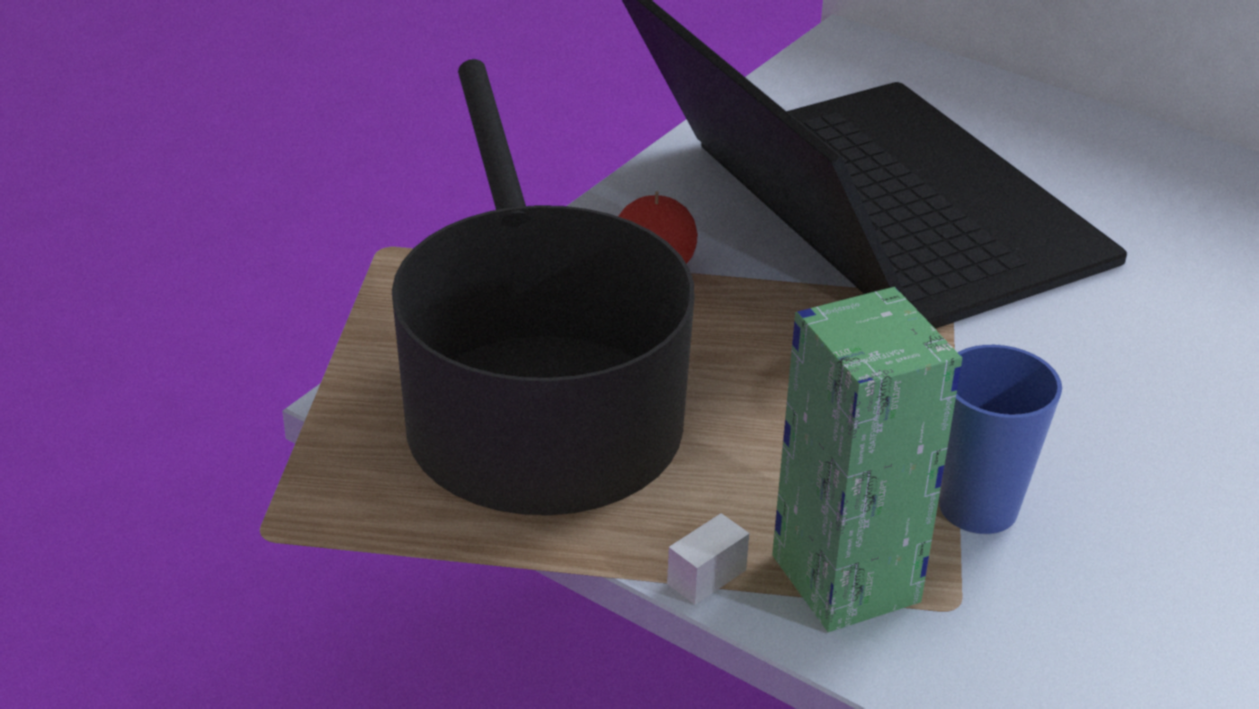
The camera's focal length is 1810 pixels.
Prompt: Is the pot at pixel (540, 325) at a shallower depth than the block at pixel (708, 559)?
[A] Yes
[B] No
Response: B

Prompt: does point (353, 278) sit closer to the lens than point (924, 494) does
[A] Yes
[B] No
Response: B

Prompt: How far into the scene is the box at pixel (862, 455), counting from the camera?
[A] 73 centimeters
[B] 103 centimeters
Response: B

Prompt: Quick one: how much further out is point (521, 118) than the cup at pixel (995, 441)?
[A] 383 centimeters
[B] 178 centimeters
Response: B

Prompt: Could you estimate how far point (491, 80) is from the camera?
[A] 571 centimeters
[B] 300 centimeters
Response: B

